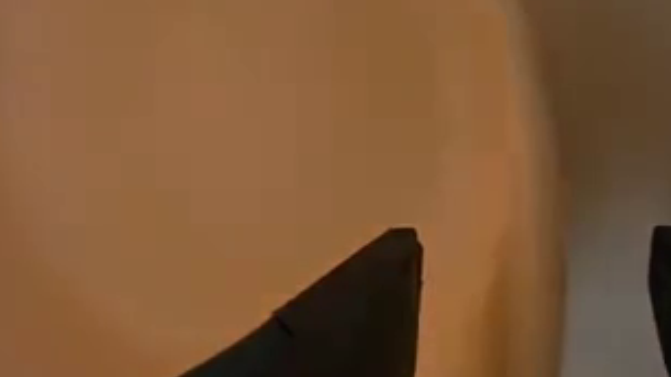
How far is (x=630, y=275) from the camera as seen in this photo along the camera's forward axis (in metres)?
0.126

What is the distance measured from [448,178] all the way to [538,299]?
0.094ft

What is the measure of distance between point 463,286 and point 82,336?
0.302 ft

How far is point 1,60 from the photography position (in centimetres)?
17.1

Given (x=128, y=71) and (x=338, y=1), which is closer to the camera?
(x=338, y=1)

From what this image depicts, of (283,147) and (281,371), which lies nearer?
(281,371)

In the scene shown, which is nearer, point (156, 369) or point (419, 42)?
point (419, 42)

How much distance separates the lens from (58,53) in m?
0.167

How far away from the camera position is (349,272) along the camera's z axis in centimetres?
8.9

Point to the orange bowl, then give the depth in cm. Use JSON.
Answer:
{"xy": [101, 62], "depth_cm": 16.3}

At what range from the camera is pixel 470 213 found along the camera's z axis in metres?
0.133

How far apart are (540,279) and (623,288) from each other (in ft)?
0.052

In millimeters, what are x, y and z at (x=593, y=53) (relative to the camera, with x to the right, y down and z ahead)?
(45, -23, 117)

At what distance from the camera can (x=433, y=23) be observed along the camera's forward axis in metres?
0.126

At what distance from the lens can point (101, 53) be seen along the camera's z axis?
162 millimetres

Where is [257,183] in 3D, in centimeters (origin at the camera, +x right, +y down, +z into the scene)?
(-1.5, -0.1, 15.4)

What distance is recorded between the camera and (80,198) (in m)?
0.174
